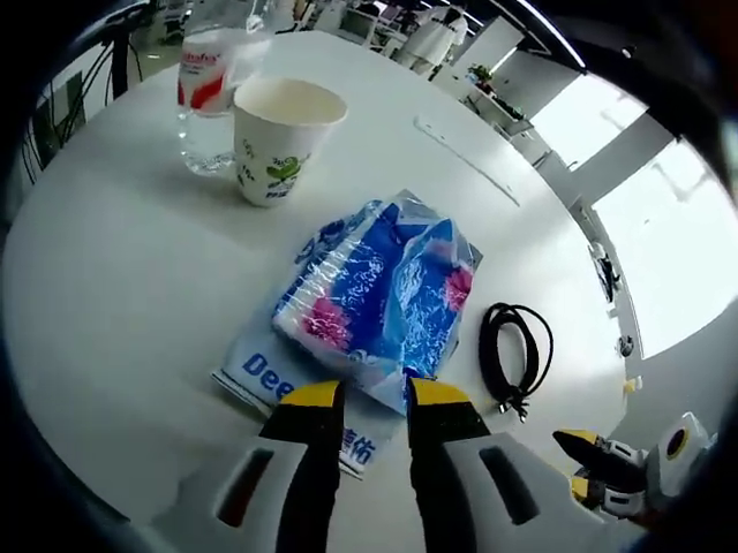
point (438, 384) depth value (centimetres) = 9.5
closer to camera (point (202, 221) vs point (182, 378)) = point (182, 378)
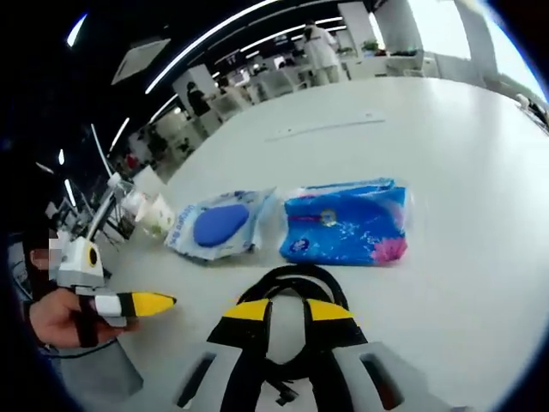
point (175, 329) depth value (centimetres) = 17.5
closer to camera (point (309, 77) vs point (179, 128)) = point (309, 77)
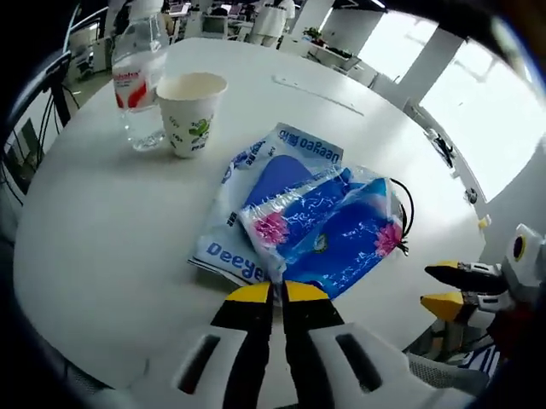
point (138, 262) depth value (centimetres) = 11.4
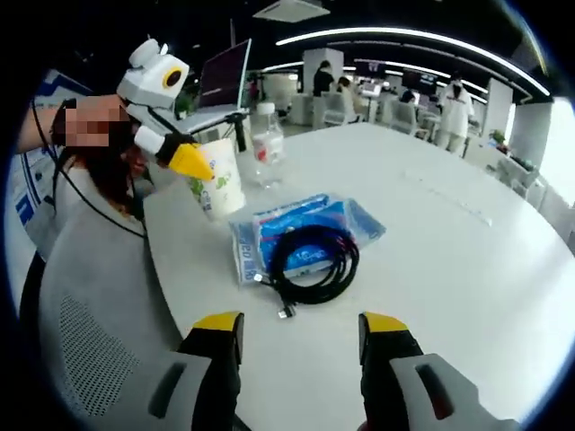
point (150, 173) depth value (centimetres) = 124.5
